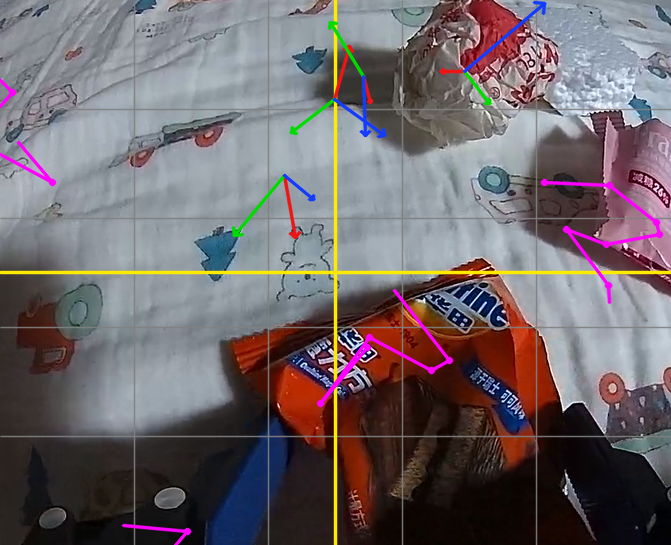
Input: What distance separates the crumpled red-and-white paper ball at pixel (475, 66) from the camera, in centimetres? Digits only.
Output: 13.3
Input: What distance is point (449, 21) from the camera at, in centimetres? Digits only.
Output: 13.4
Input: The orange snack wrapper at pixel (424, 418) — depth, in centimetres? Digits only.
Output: 10.0
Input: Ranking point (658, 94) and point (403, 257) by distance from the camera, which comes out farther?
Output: point (658, 94)
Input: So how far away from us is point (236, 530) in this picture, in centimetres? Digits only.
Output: 7.6
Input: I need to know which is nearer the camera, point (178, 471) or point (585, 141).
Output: point (178, 471)
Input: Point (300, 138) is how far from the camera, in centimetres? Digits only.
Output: 16.9
